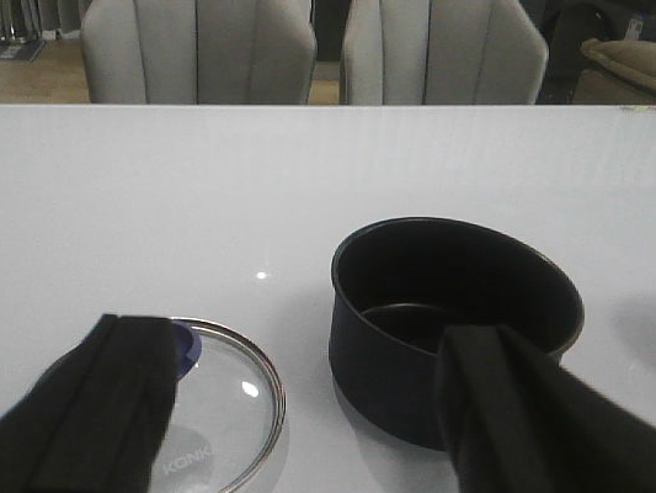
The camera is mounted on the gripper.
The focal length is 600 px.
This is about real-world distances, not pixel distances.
Operator: I'd like to know the distance between pixel [608, 361] and pixel [638, 30]. Roughly is fine.
Robot: 69 in
Operator: How far is pixel [38, 270] away from pixel [516, 349]? Roughly is fine.
Robot: 20 in
Operator: What's the distance from my viewpoint to pixel [638, 30]? Roughly is fine.
Robot: 75 in
Operator: Which is closest to the camera between pixel [102, 190] and pixel [608, 361]?
Robot: Pixel [608, 361]
